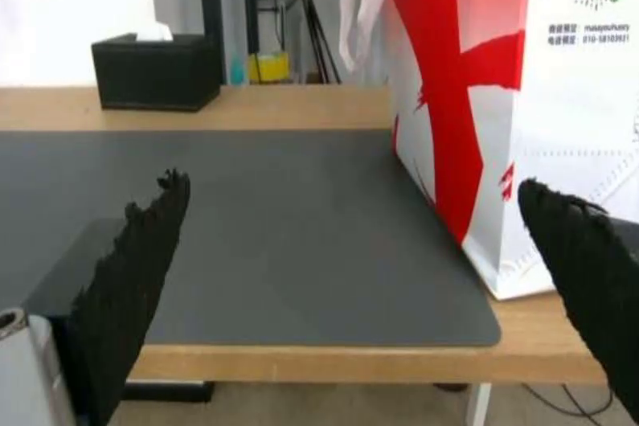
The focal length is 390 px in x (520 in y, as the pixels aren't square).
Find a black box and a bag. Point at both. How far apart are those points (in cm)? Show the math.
Black box: pixel (141, 74), depth: about 72.3 cm
Bag: pixel (545, 18), depth: about 26.8 cm
Gap in the image plane: about 49.7 cm
Depth gap = 72.3 - 26.8 = 45.5 cm
Total distance = sqrt(gap in the image plane^2 + depth gap^2) = sqrt(49.7^2 + 45.5^2) = 67.4 cm
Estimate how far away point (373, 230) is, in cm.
41.4
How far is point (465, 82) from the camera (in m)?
0.31
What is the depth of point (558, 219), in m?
0.10
